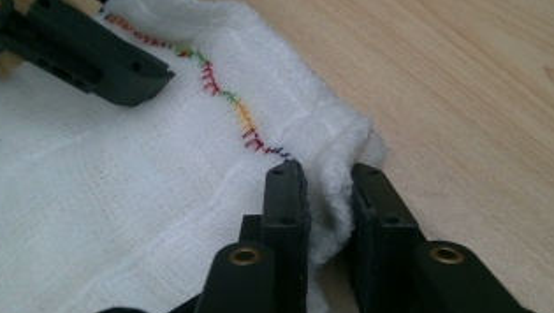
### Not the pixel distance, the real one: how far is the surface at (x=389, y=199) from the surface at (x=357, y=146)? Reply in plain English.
Roughly 22 mm in a straight line.

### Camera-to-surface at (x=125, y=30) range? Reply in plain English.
127 mm.

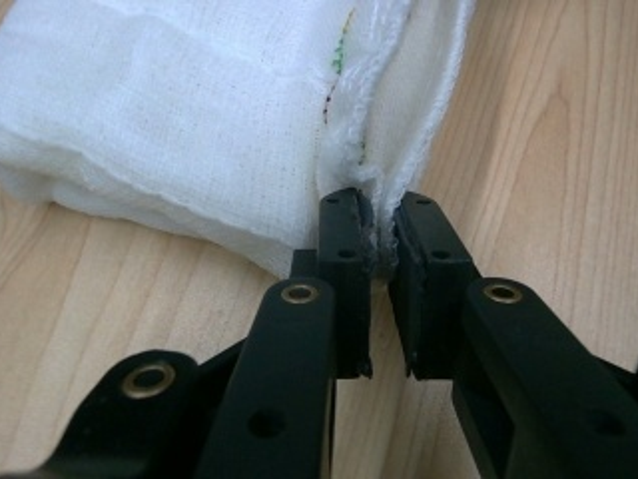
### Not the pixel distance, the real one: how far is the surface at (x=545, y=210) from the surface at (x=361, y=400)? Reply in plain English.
Roughly 71 mm in a straight line.

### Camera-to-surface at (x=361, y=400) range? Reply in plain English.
103 mm.

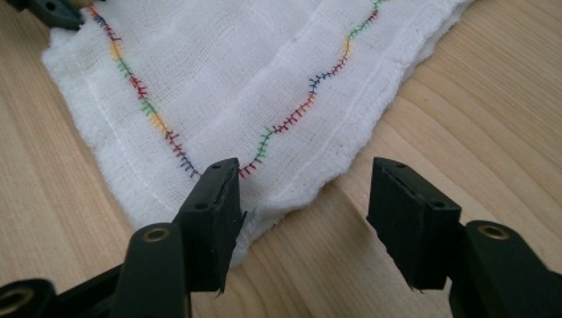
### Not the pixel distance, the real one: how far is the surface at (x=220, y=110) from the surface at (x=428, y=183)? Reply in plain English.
Roughly 77 mm in a straight line.

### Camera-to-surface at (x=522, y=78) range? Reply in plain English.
146 mm.

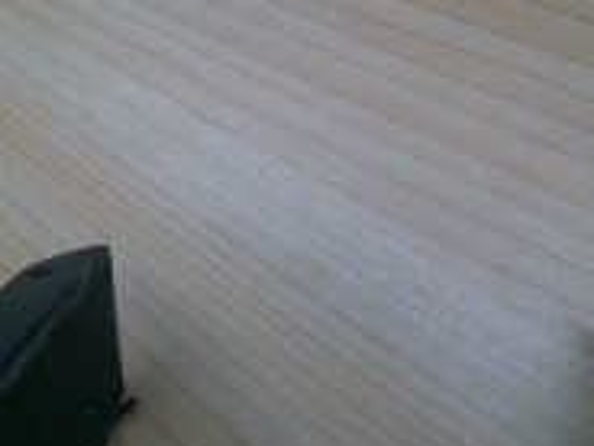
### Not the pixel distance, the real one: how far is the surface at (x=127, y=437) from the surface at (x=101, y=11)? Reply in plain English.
Roughly 86 mm in a straight line.

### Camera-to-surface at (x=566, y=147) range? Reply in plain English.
126 mm.

